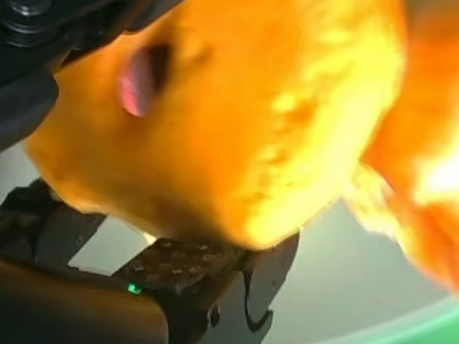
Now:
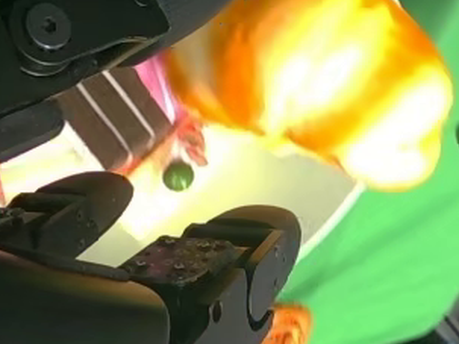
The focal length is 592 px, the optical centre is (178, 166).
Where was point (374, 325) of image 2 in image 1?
out of view
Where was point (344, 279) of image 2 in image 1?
out of view
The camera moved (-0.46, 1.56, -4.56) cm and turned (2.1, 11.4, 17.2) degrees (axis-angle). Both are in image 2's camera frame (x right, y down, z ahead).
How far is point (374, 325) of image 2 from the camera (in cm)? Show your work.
In image 1: out of view, so can't triangulate
Estimated depth: about 60.1 cm
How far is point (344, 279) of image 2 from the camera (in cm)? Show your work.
In image 1: out of view, so can't triangulate
Estimated depth: about 50.8 cm
